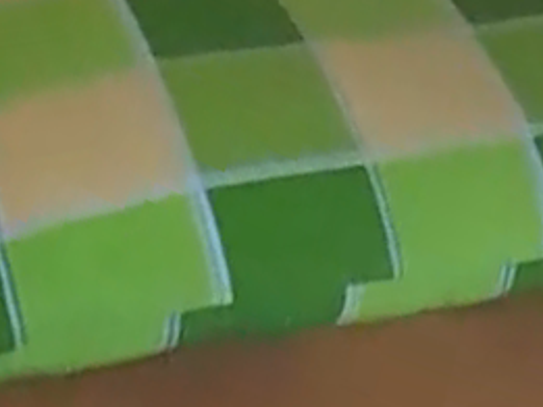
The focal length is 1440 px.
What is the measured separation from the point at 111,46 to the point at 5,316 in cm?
21.8

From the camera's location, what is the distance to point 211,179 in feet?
2.874

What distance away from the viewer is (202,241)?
856 millimetres

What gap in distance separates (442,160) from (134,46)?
21.1cm

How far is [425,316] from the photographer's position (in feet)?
3.183

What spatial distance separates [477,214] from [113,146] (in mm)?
238

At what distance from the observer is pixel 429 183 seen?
0.937 meters

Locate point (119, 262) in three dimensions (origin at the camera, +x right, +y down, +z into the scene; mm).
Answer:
(-89, 35, 849)

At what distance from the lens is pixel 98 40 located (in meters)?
0.943

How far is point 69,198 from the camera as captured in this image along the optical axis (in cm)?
91.8

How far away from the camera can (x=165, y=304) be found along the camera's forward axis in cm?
83.5

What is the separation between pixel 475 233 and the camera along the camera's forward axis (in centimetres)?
93.9

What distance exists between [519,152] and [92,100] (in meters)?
0.275

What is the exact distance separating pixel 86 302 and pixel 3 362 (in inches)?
2.37

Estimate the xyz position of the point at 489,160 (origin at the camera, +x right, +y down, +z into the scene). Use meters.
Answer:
(0.139, -0.027, 0.915)

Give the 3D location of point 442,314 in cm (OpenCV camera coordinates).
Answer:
(11.6, 7.5, 98.6)

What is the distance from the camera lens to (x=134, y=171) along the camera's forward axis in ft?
2.936

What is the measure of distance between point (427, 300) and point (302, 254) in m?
0.115
